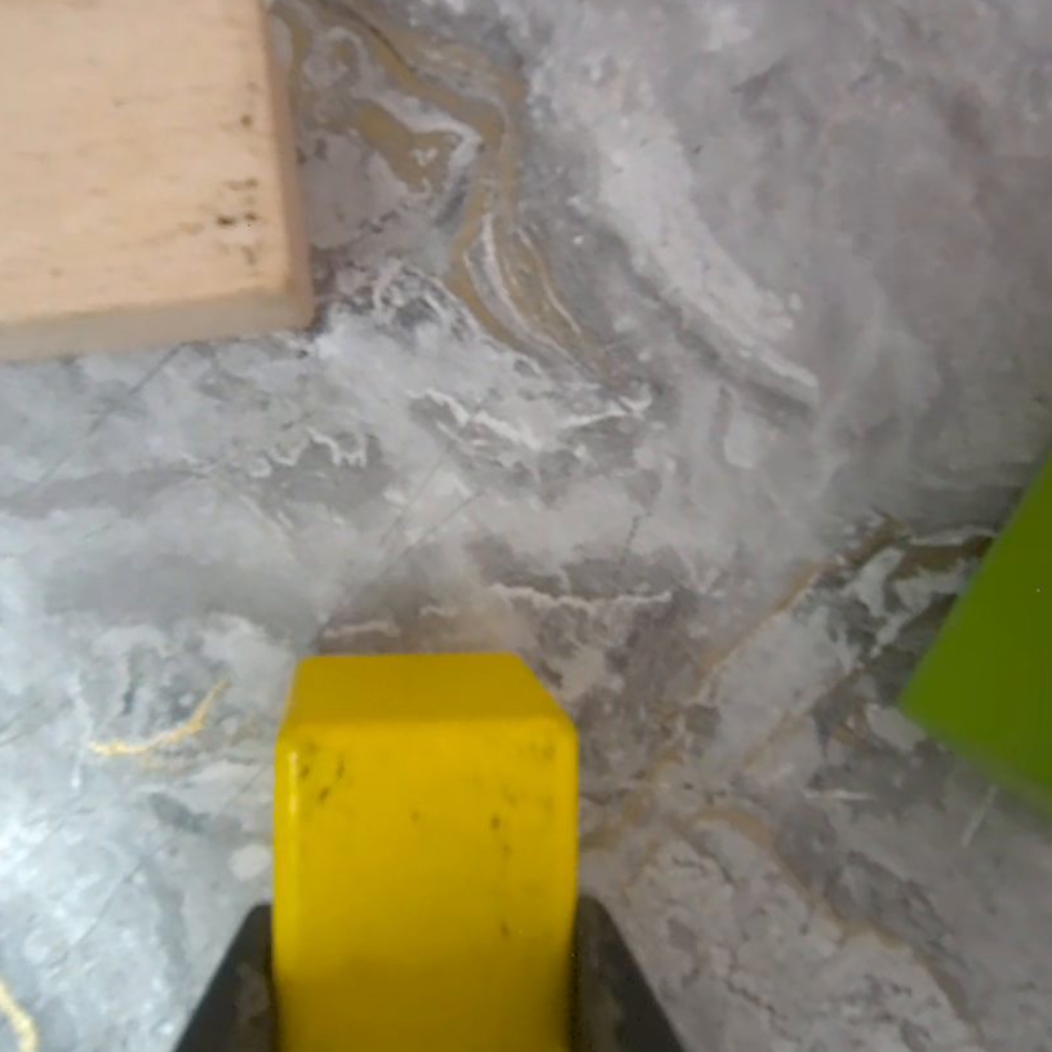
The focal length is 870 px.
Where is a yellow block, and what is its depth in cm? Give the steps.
Pixel: (424, 753)
Opposite edges: (273, 949), (569, 952)
Apparent size = √((569 − 273)² + (952 − 949)²) = 296 px
True size ≈ 2.6 cm
Depth = focal length × true size / apparent size = 870 × 2.6 / 296 = 7.6 cm
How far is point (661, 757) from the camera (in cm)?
11.2
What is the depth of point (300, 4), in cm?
10.8
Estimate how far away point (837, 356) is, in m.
0.112
